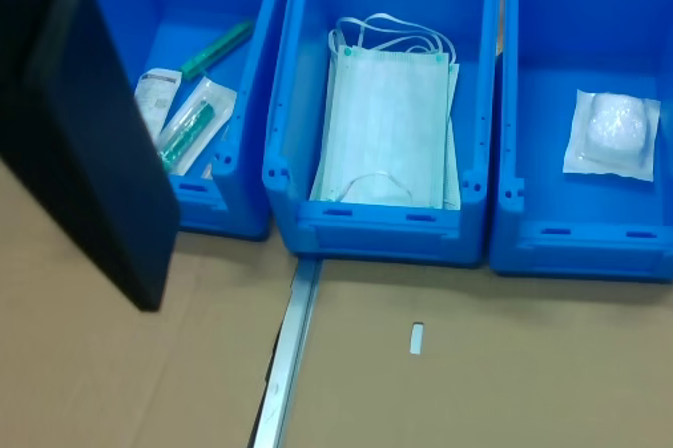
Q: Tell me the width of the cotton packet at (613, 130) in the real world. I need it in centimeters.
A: Around 6.7 cm across.
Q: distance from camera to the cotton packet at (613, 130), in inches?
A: 25.7 in or so.
